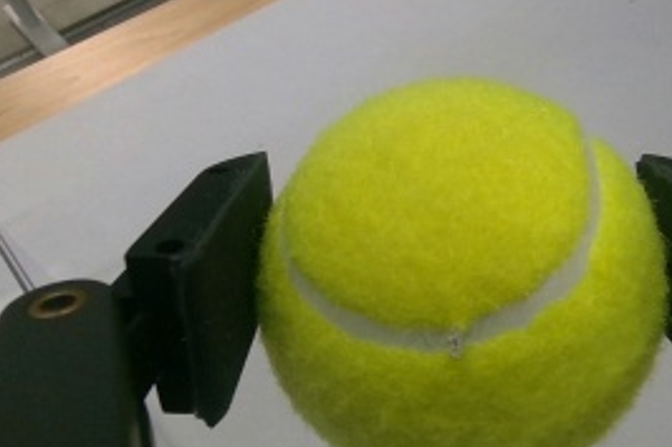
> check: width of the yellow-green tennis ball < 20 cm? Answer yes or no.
yes
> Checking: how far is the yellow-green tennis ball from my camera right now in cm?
7.6 cm
